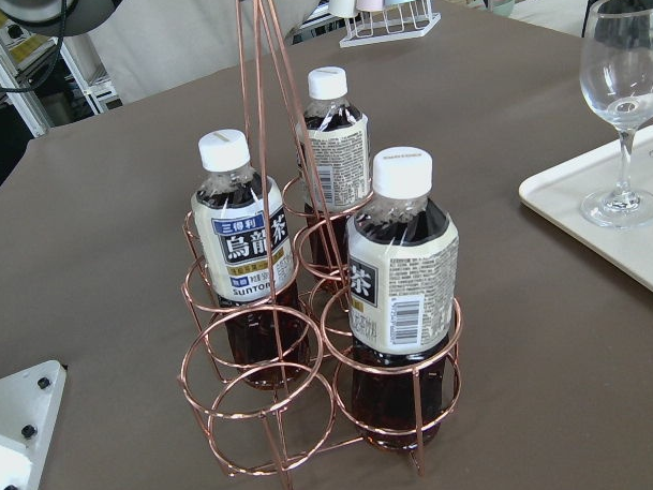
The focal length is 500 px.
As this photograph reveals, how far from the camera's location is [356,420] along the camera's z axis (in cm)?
35.9

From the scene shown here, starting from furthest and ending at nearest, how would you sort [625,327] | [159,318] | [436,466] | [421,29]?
[421,29]
[159,318]
[625,327]
[436,466]

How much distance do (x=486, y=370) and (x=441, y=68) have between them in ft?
2.371

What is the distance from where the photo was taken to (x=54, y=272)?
72.3 centimetres

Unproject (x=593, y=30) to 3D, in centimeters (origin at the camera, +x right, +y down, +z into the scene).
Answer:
(21.6, -17.4, 40.0)

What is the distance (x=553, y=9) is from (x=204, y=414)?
143.7 cm

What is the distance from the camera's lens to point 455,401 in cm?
34.3

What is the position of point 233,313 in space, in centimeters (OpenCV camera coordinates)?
(-6.3, 4.6, 33.2)

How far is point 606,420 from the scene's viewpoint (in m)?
0.337

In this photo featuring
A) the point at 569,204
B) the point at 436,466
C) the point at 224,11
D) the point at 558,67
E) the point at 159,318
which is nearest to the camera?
the point at 436,466

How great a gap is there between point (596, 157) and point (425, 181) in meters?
0.416

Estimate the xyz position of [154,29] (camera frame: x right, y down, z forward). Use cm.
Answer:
(-65.3, -82.1, 187.6)

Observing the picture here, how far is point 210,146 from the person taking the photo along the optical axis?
0.960 ft

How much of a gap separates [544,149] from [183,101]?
0.948m

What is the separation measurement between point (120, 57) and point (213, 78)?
0.765m

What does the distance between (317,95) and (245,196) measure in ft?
0.415

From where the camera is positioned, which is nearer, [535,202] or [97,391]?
[97,391]

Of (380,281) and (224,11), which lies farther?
(224,11)

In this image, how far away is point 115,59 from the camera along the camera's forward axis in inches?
75.07

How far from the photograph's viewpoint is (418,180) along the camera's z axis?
0.818 ft

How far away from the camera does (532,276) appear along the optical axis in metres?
0.462

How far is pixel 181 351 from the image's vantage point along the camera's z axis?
0.511m

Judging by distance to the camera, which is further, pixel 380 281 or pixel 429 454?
pixel 429 454
